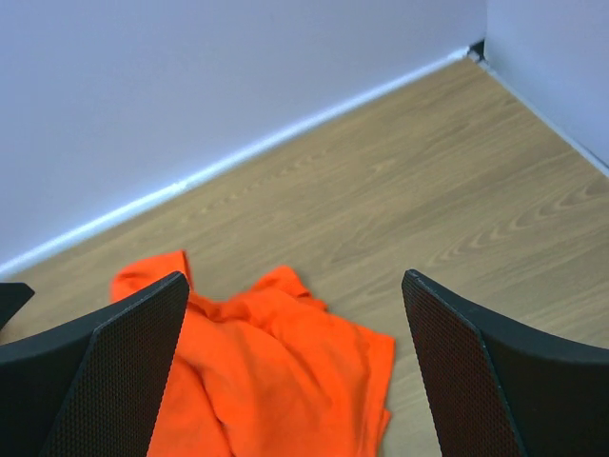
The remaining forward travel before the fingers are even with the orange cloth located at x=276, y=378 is 5 centimetres.
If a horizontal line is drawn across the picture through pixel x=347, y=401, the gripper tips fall above it.
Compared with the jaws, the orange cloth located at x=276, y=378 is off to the left.
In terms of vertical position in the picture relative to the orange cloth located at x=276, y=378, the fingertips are further up.
